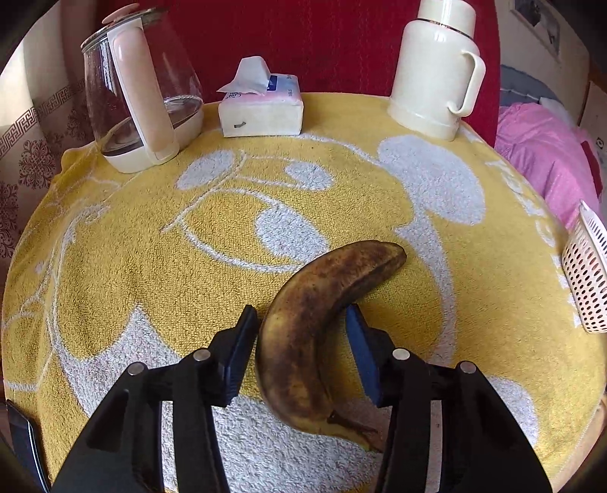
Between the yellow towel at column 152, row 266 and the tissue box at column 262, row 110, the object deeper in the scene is the tissue box.
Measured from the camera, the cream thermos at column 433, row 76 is 209 millimeters away.
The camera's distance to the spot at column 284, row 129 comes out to 236 millimeters.
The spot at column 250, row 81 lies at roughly 233 millimeters from the camera.
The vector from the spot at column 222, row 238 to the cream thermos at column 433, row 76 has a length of 326 millimeters.
